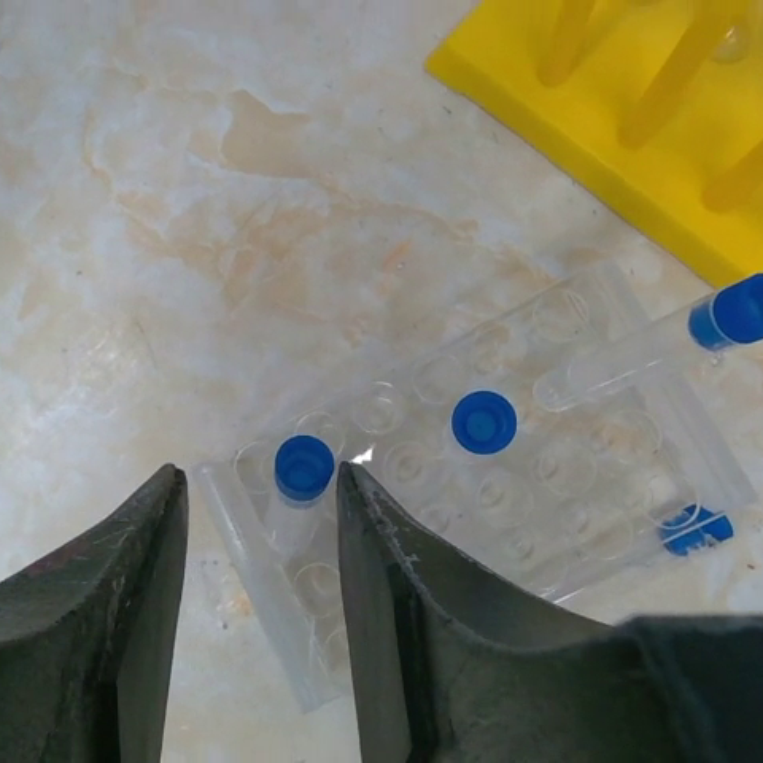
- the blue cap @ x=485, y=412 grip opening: 1.3 centimetres
